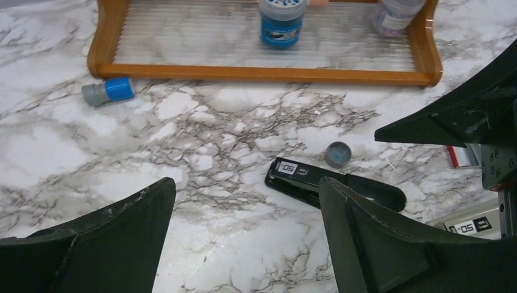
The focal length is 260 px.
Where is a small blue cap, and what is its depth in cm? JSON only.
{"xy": [119, 86], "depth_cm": 35.4}
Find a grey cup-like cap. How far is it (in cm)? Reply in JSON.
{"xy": [338, 152], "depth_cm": 34.8}
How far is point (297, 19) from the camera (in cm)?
35.6
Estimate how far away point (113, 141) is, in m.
0.351
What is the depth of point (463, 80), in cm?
40.6
